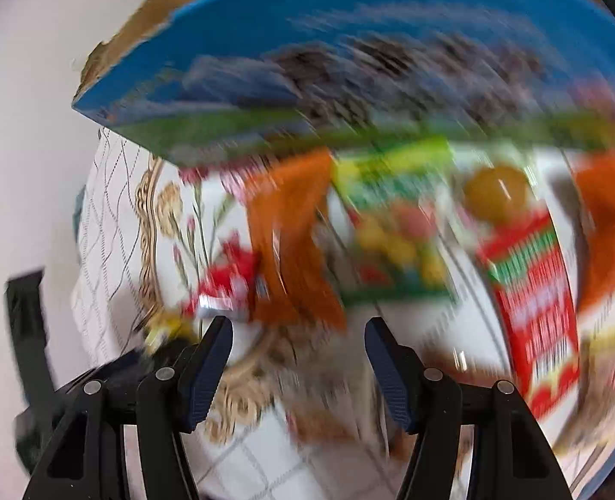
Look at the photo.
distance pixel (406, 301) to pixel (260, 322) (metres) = 0.100
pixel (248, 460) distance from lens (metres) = 0.178
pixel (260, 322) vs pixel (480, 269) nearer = pixel (480, 269)
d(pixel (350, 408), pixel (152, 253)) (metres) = 0.220
